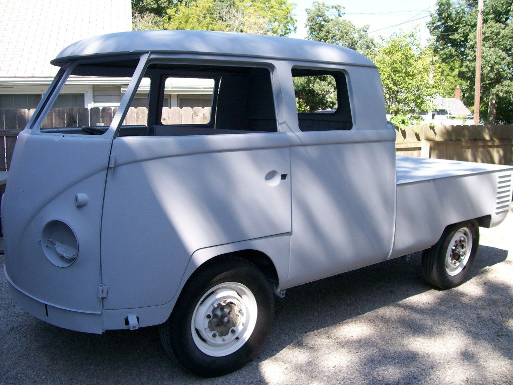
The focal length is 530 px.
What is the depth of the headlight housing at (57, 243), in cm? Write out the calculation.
Edge pixels: (59, 220), (59, 267)
Real size: about 22.1 cm
Size in the image = 267 - 220 = 47 px
Distance from the camera = focal length * real size / size in the image = 530 * 22.1 / 47 = 249.2 cm
